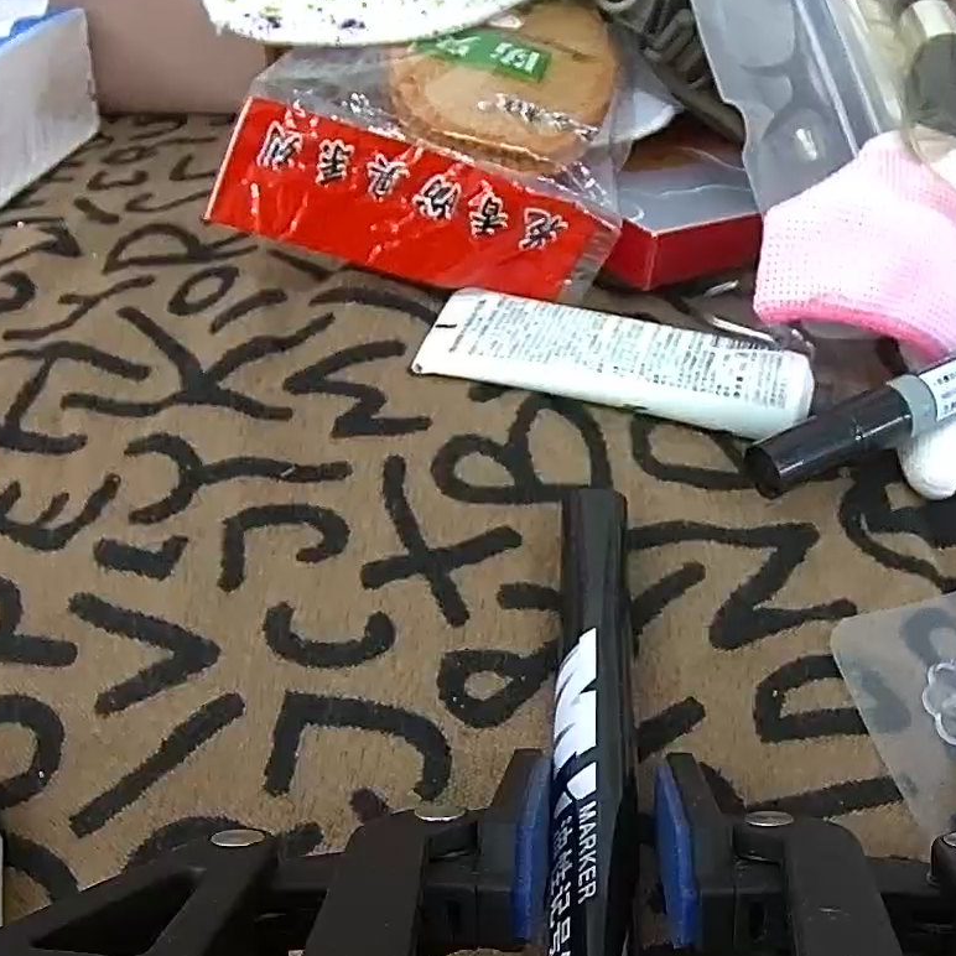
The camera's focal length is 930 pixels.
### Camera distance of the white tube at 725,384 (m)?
0.227 metres.

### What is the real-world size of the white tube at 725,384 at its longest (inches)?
4.1 inches.

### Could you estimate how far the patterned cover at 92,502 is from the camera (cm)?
19.1 centimetres.

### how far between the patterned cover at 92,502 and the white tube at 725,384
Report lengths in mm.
156 millimetres.

